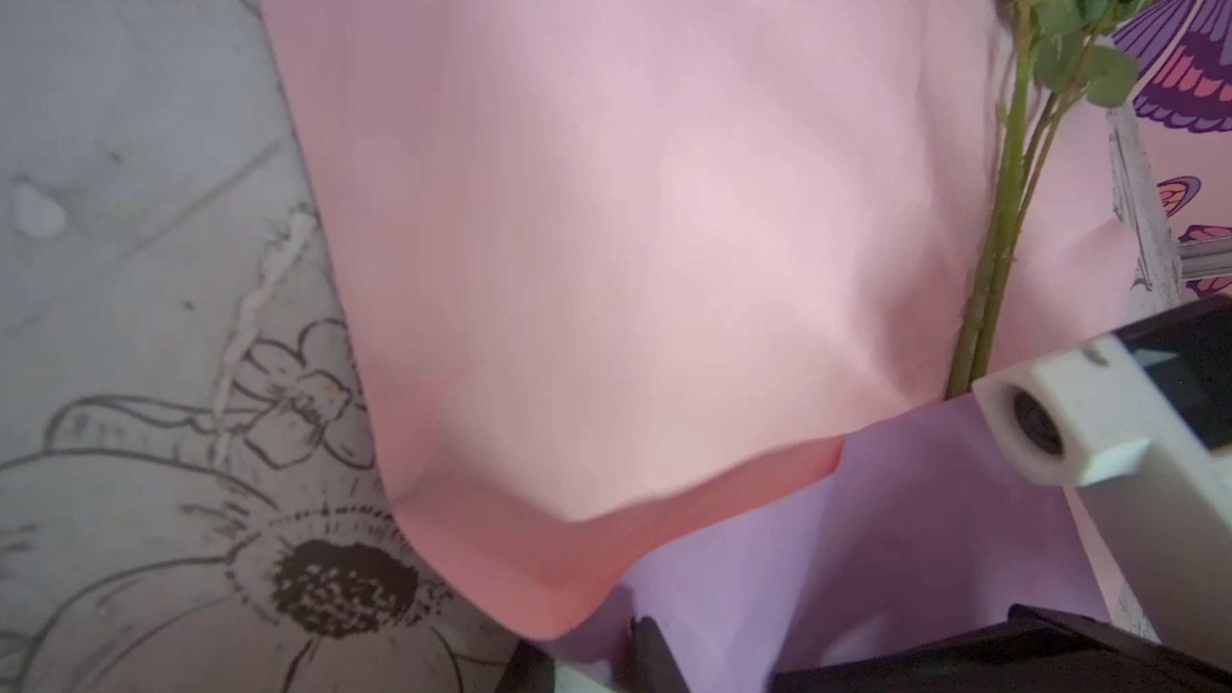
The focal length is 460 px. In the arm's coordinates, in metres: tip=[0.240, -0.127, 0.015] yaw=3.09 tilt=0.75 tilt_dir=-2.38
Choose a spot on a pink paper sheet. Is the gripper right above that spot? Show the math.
Pink paper sheet: pixel (655, 193)
Spot straight below the gripper: (579, 640)
Gap right in the image ≈ 0.017 m
Gap up in the image ≈ 0.093 m
Image right, in the arm's axes = (cos(yaw), sin(yaw)) = (cos(3.09), sin(3.09)) = (-0.999, 0.052)
Image up, in the arm's axes = (-sin(yaw), cos(yaw)) = (-0.052, -0.999)
Move = gap right × image right + gap up × image up = 0.017 × (-0.999, 0.052) + 0.093 × (-0.052, -0.999) = (-0.022, -0.092) m
Target = tip + move = (0.240, -0.127) + (-0.022, -0.092) = (0.218, -0.219) m
Length of the move = √((-0.022)² + (-0.092)²) = 0.095 m
Lined up (within 0.02 m)? 0.095 ≥ 0.02, so no
